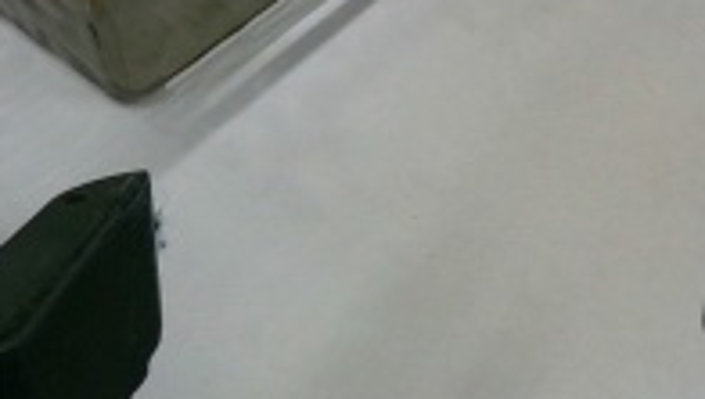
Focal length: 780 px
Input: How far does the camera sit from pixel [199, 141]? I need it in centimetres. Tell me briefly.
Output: I'd say 23.2cm.
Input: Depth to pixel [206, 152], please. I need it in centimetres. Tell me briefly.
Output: Roughly 23.0cm from the viewpoint.
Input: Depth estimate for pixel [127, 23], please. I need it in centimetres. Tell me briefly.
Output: It's 21.4cm away.
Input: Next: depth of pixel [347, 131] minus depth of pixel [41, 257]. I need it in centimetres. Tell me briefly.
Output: 15.8cm more distance.
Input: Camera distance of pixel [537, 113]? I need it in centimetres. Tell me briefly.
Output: Around 24.2cm.
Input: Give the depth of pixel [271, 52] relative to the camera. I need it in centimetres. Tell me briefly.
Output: Depth: 25.4cm.
